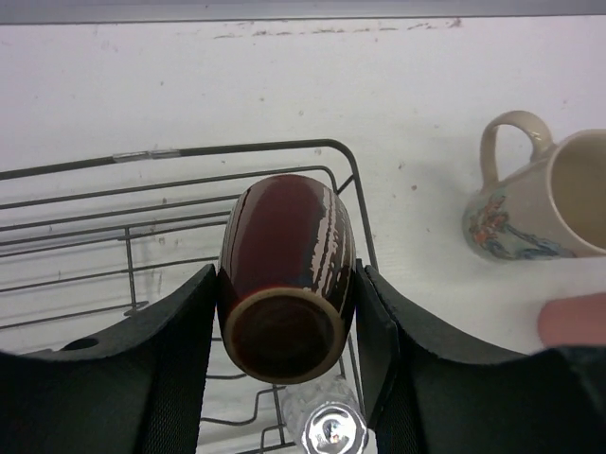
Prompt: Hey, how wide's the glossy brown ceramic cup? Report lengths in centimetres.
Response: 4.8 centimetres

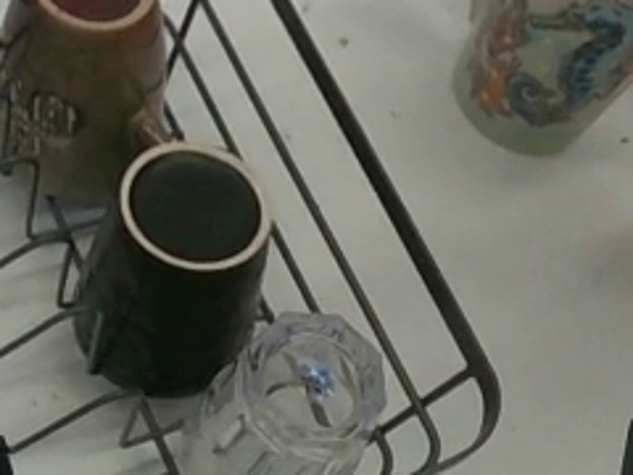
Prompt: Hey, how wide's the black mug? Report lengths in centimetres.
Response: 5.7 centimetres

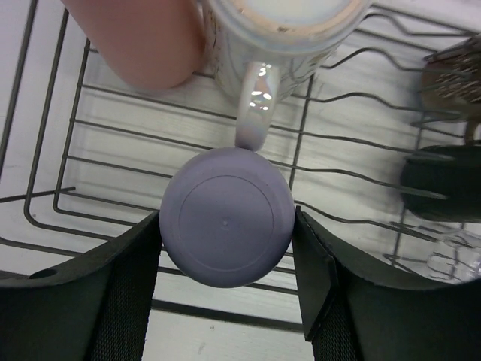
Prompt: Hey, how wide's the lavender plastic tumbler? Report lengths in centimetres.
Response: 5.7 centimetres

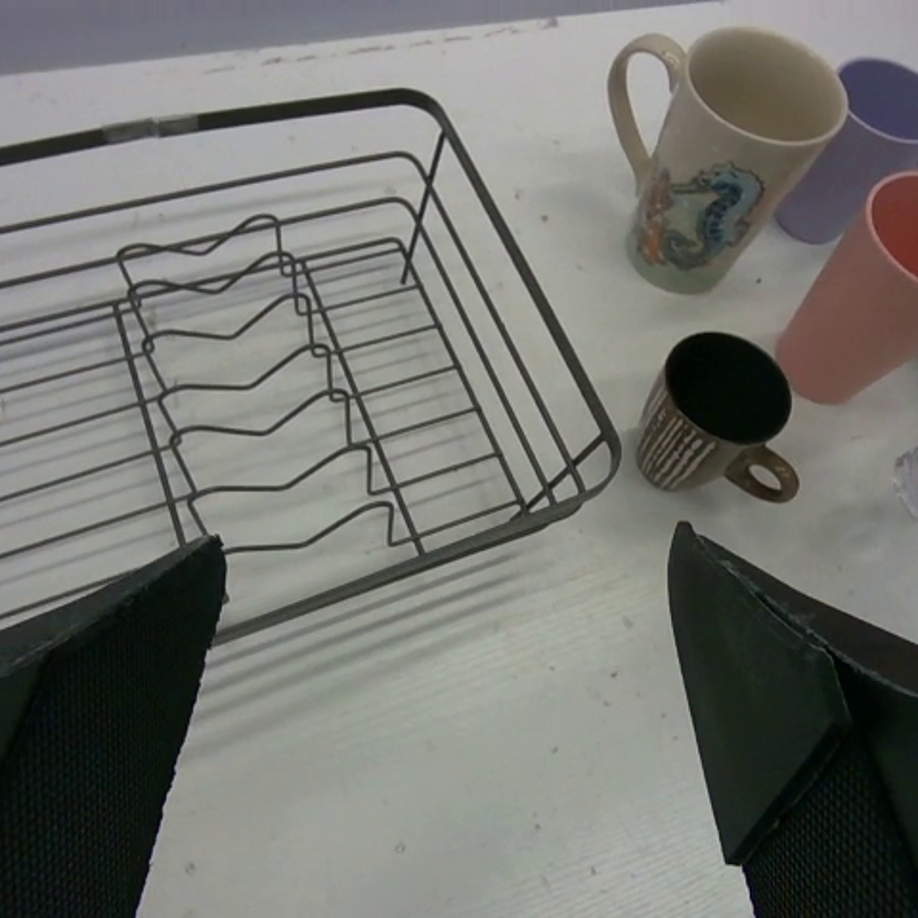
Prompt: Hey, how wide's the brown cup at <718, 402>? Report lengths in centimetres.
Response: 7.1 centimetres

